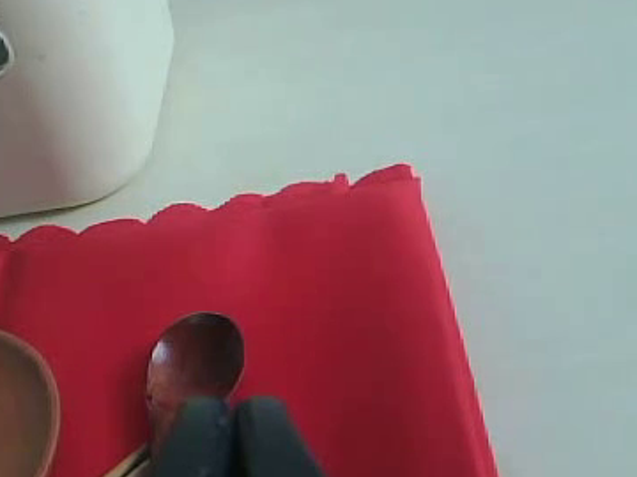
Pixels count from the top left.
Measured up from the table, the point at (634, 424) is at 0 cm.
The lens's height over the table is 26 cm.
